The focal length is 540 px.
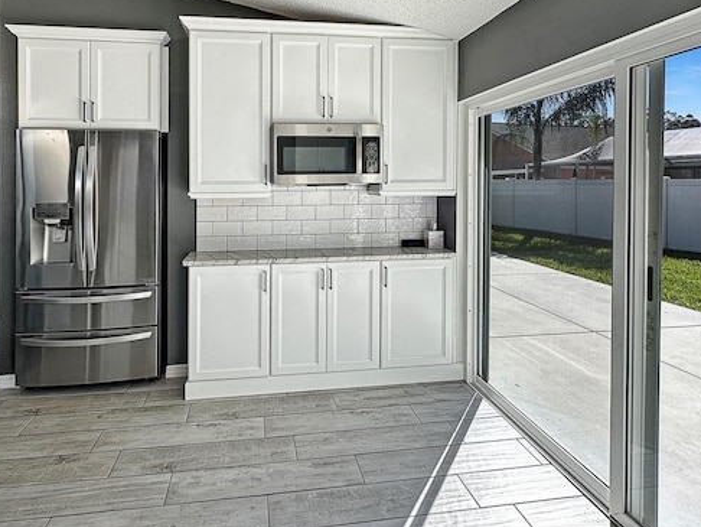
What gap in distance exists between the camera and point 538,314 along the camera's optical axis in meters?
3.21

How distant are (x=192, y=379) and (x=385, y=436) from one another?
52.2 inches

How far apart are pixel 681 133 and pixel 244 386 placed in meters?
2.77

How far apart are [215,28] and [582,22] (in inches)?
85.7

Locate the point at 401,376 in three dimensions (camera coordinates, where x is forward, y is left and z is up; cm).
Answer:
(385, -35, -79)

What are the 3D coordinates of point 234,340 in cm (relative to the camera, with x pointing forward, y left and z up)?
(353, 77, -50)

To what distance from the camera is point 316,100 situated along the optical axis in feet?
11.8

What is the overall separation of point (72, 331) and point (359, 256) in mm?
1998

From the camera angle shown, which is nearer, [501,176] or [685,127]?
[685,127]

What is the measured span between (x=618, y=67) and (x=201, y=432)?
274 centimetres

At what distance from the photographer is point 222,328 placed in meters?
3.50

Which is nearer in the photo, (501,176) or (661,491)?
(661,491)

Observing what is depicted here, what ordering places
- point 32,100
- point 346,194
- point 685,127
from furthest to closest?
point 346,194
point 32,100
point 685,127

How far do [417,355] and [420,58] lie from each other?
2.09 metres

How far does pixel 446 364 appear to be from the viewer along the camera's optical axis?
3963mm

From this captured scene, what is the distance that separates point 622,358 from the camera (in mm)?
2353

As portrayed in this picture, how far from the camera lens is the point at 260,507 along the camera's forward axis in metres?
2.34

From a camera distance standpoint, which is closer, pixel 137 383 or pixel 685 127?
pixel 685 127

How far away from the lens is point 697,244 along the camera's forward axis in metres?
2.02

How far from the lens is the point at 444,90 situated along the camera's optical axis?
3.83m

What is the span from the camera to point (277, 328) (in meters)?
3.58

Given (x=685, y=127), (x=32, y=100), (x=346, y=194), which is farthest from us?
(x=346, y=194)

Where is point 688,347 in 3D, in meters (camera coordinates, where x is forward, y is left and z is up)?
(2.09, -1.23, -0.30)
